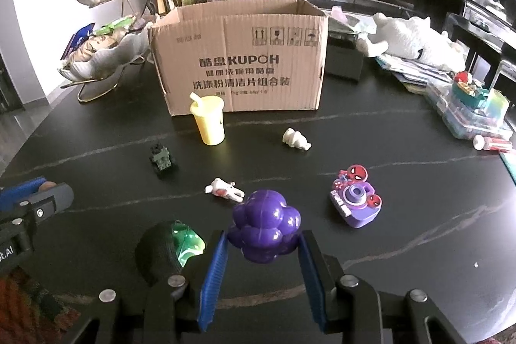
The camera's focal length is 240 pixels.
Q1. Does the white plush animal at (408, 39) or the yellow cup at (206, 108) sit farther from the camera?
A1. white plush animal

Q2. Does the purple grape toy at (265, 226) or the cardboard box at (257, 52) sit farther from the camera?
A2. cardboard box

